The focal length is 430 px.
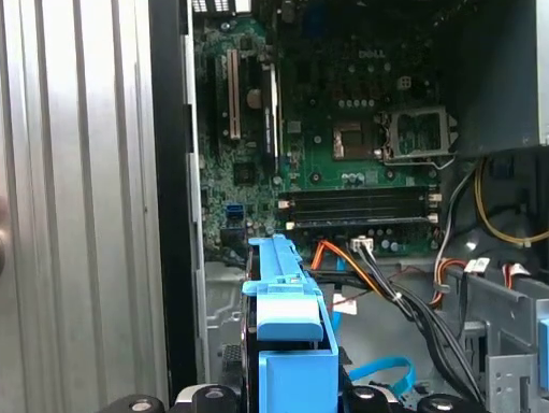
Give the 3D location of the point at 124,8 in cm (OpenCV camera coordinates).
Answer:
(-15.7, -20.7, 43.1)

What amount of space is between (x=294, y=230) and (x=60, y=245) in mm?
246

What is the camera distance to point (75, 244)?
0.439m

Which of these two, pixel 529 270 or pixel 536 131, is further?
pixel 529 270

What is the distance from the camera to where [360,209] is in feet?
1.395

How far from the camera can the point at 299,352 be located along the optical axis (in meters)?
0.116

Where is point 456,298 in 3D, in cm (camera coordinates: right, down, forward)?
(16.9, 8.6, 40.5)

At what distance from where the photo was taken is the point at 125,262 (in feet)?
1.451

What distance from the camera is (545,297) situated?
352 millimetres

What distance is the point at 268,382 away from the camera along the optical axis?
11.3cm

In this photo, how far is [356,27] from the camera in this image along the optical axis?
0.422 meters

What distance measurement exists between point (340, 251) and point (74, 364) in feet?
1.001

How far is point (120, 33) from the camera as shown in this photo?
432mm

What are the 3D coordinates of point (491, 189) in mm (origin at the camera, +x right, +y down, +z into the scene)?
(225, -17, 451)

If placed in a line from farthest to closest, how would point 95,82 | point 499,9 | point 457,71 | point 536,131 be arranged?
point 95,82 → point 457,71 → point 499,9 → point 536,131

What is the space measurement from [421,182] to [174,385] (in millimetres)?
303

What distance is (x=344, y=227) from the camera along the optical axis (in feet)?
1.378

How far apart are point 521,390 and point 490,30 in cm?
27.1

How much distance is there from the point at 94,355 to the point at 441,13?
0.490 m

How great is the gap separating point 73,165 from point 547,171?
0.484 m

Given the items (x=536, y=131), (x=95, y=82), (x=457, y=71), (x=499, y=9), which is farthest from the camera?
(x=95, y=82)

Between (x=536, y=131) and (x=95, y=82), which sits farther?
(x=95, y=82)

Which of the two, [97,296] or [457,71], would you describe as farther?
[97,296]
